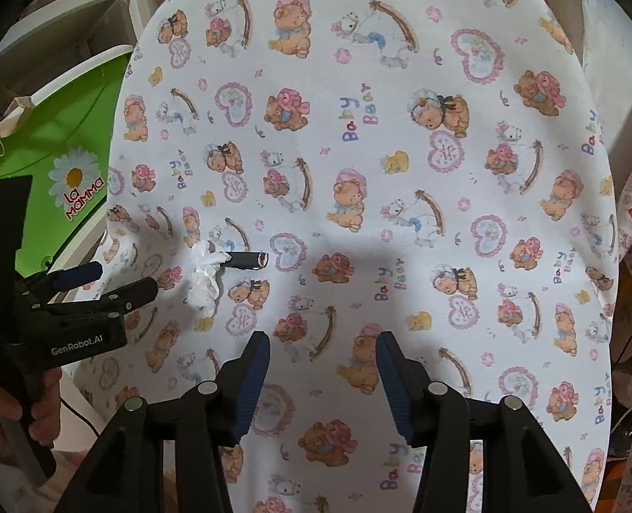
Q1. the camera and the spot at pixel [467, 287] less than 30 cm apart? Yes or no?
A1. Yes

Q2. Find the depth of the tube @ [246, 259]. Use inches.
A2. 8.7

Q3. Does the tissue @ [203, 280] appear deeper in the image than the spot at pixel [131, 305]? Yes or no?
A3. Yes

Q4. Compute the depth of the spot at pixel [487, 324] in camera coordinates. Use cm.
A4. 15.6

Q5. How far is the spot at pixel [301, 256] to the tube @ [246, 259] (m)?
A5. 0.047

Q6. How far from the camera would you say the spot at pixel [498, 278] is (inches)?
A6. 7.0

